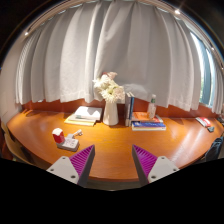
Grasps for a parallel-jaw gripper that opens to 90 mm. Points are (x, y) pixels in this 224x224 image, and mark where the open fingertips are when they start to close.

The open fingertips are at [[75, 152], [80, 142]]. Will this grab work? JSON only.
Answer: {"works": false, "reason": "off_balance"}

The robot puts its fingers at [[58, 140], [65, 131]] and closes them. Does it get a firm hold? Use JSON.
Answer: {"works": true}

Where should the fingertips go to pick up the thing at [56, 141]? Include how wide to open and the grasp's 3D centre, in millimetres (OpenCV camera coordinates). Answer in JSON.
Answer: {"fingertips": [[51, 137], [65, 133]], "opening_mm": 90, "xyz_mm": [-307, 138, 417]}

